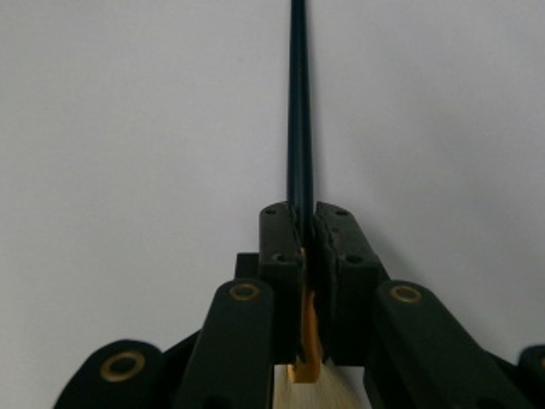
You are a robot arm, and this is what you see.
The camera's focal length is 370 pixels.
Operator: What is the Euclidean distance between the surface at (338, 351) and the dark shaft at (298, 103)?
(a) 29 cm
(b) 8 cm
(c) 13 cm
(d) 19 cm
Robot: b
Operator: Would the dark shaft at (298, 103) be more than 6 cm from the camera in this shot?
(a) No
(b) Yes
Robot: b
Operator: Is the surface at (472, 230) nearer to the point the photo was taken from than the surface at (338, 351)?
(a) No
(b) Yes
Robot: a
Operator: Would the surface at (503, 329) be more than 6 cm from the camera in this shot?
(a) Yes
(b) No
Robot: a
